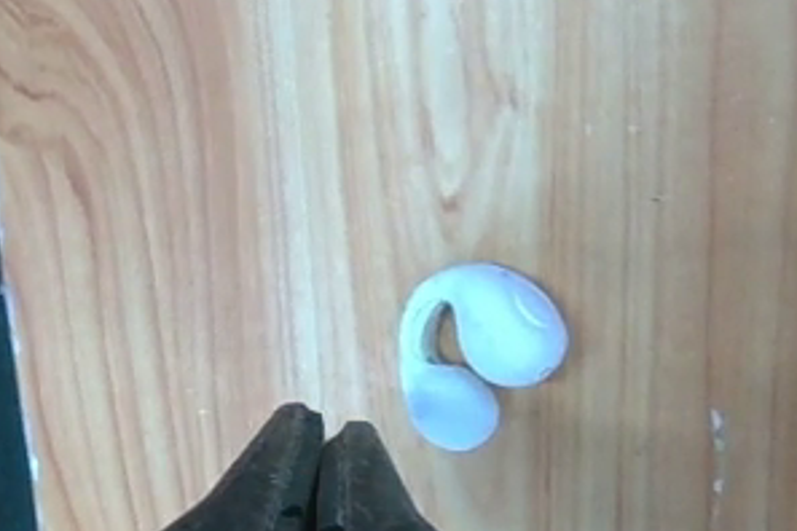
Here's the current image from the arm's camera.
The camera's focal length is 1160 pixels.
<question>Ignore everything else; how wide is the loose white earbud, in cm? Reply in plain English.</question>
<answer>From the image, the width of the loose white earbud is estimated at 2.8 cm.</answer>
